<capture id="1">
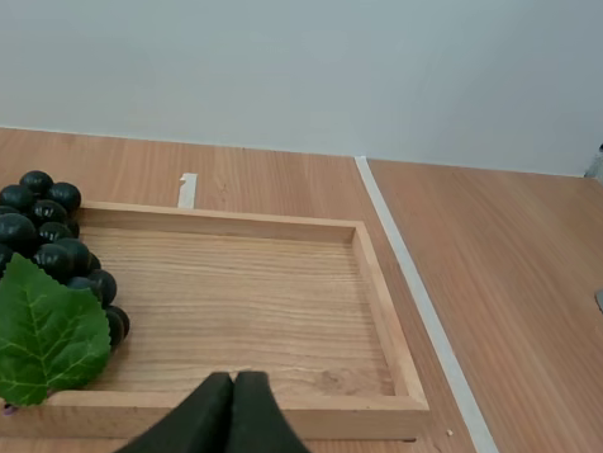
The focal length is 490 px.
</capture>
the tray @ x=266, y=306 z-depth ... 11.6 inches
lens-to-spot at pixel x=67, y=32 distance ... 16.2 inches
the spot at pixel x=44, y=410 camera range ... 8.0 inches
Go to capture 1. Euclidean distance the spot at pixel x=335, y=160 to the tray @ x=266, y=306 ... 9.1 inches
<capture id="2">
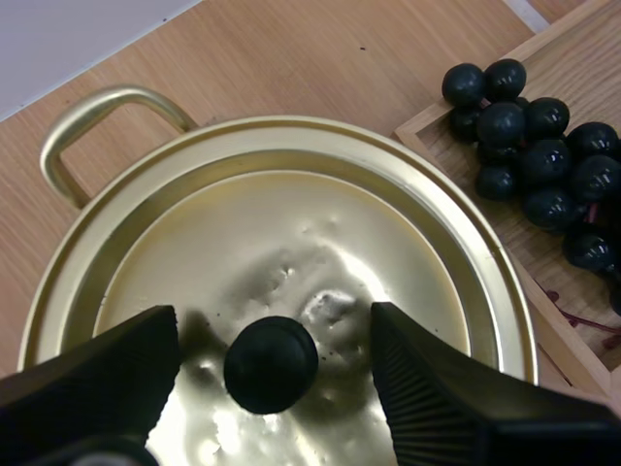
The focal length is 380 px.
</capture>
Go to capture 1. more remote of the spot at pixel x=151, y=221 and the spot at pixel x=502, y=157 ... The spot at pixel x=502, y=157
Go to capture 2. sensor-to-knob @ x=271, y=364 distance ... 3.9 inches
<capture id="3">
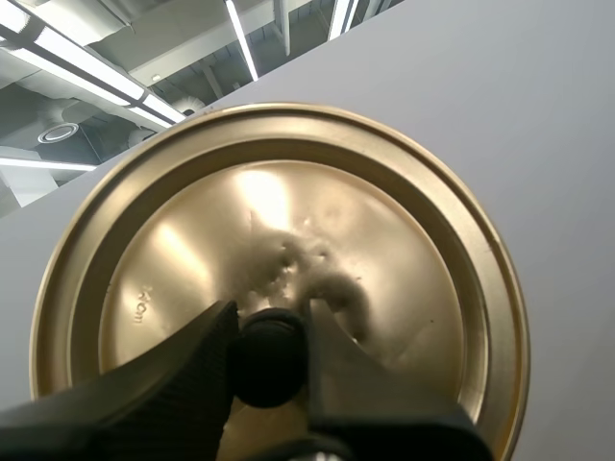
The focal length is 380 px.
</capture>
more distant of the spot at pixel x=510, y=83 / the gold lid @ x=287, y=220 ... The spot at pixel x=510, y=83
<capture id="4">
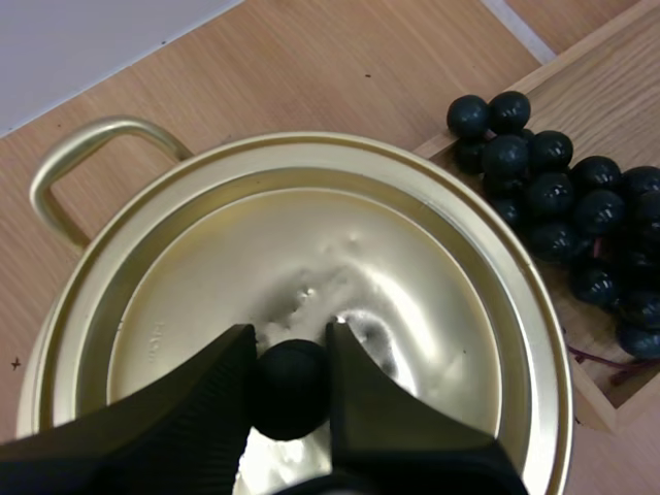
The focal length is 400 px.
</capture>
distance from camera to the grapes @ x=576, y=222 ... 6.9 inches
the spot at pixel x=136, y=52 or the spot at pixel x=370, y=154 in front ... The spot at pixel x=370, y=154
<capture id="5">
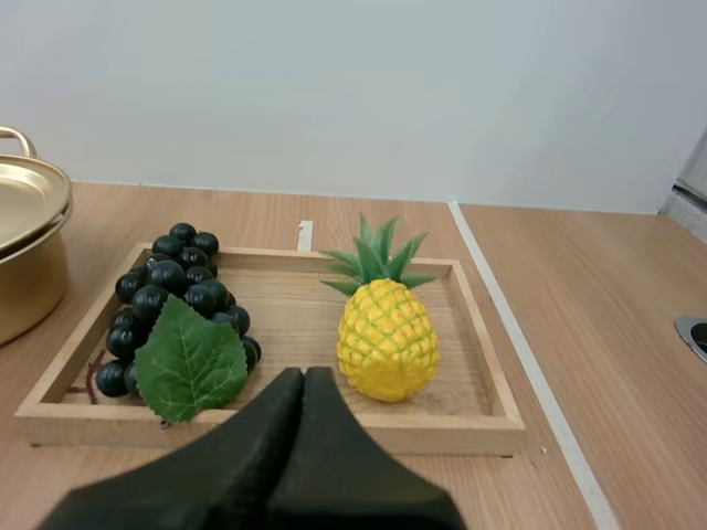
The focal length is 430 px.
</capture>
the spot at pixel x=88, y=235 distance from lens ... 15.1 inches
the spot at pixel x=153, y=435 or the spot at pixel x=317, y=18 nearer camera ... The spot at pixel x=153, y=435
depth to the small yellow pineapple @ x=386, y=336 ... 8.7 inches
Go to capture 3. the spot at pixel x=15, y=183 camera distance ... 127.4 inches
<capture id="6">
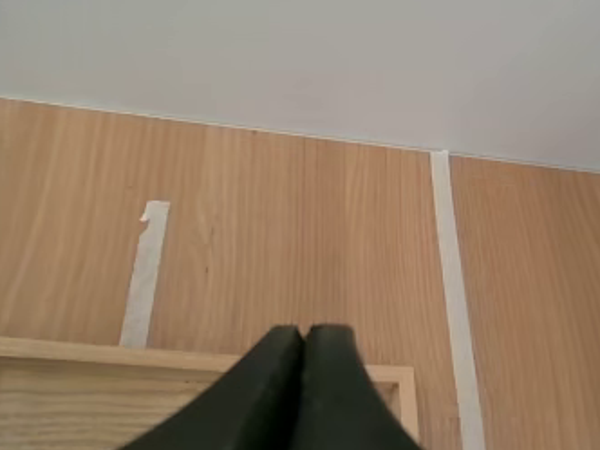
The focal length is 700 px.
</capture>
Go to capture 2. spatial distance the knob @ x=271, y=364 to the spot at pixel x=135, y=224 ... 3.0 inches
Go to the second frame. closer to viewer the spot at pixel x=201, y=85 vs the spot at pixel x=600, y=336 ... The spot at pixel x=600, y=336
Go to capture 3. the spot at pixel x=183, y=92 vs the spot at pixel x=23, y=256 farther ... The spot at pixel x=183, y=92
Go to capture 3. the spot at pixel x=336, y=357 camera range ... 3.1 inches
